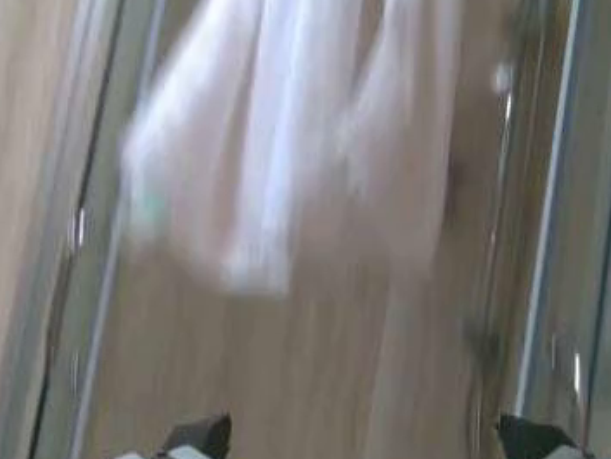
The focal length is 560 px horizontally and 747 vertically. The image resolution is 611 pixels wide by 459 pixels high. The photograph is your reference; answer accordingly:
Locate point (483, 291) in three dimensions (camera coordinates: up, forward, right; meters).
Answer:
(-0.100, 1.191, 0.386)

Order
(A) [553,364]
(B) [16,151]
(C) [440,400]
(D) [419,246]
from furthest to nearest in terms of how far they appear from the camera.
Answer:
(C) [440,400] > (B) [16,151] > (A) [553,364] > (D) [419,246]

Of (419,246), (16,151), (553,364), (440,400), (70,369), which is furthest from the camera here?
(440,400)

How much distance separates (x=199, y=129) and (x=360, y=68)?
0.514 ft

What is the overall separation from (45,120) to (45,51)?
99 millimetres

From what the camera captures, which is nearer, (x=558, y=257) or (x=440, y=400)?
(x=558, y=257)

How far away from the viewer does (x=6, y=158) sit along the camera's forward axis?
42.09 inches

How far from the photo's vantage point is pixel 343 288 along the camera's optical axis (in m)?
1.448

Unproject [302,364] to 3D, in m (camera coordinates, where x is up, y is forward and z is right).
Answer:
(-0.251, 1.392, -0.006)

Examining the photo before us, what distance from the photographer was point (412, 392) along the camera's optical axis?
137.2cm

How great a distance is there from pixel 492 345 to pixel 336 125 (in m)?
0.818

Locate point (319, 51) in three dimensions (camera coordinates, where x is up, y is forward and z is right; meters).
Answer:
(0.113, 0.477, 0.013)

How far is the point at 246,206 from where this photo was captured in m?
0.551

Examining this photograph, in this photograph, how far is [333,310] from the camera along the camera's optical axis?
4.704 feet

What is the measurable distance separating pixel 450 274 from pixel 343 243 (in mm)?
915

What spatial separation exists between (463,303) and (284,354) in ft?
1.427

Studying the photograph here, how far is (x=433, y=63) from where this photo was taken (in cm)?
47.7

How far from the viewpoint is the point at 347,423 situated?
1.453 m

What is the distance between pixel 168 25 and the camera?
2.428 ft

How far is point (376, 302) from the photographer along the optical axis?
1.497 m

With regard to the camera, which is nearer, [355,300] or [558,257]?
[558,257]

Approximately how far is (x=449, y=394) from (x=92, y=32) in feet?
3.074

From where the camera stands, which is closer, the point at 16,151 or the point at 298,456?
the point at 16,151
